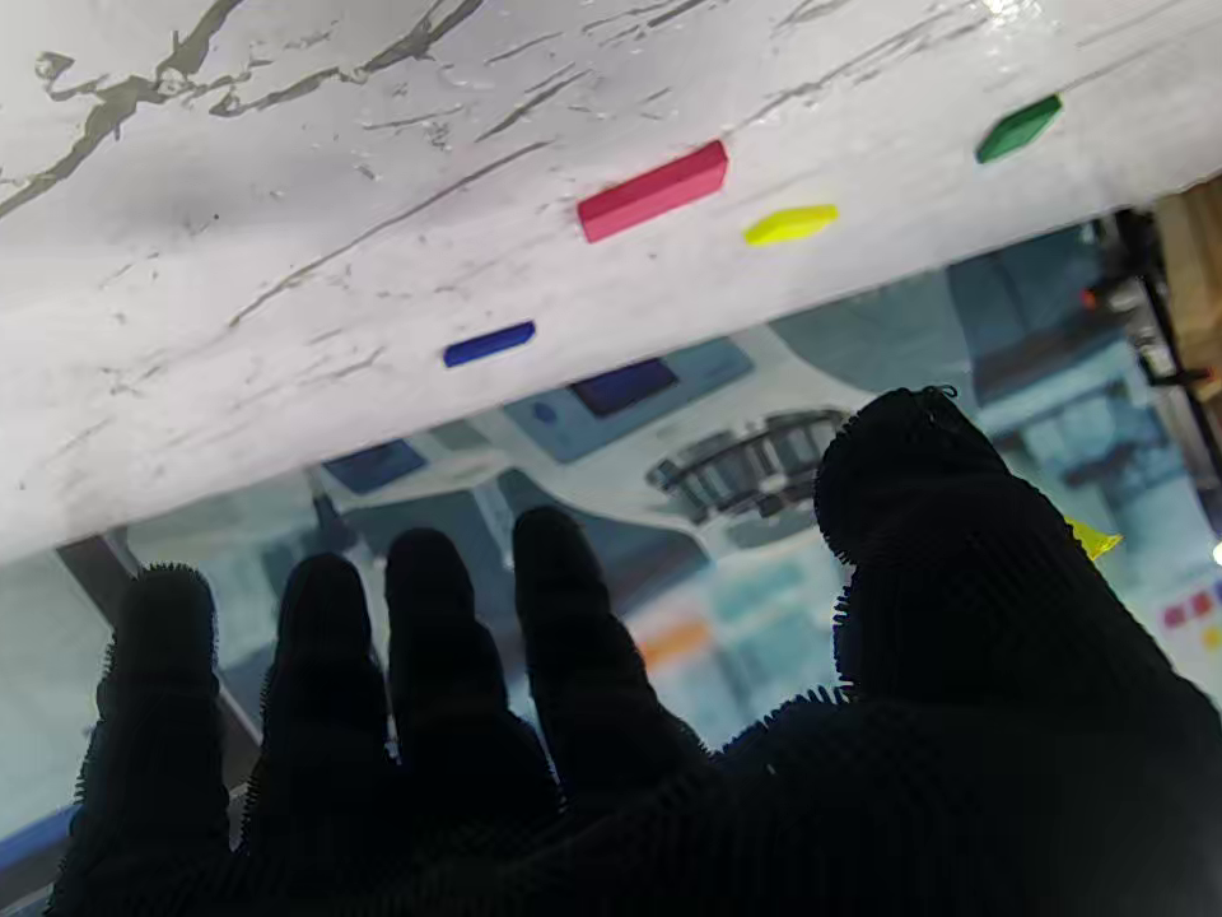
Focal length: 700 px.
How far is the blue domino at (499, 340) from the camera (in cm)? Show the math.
Physical size ~ 4.3 cm
Edge pixels: (443, 358), (535, 330)
Size in the image = sqrt((535 - 443)**2 + (358 - 330)**2) = 96 px
Depth = focal length * physical size / size in the image = 700 * 4.3 / 96 = 31.4 cm
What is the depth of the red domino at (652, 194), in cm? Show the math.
Physical size ~ 4.2 cm
Edge pixels: (582, 226), (728, 160)
Size in the image = sqrt((728 - 582)**2 + (226 - 160)**2) = 160 px
Depth = focal length * physical size / size in the image = 700 * 4.2 / 160 = 18.4 cm
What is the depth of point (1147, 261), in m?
1.05
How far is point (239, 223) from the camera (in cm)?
13.5
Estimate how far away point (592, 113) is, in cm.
14.0
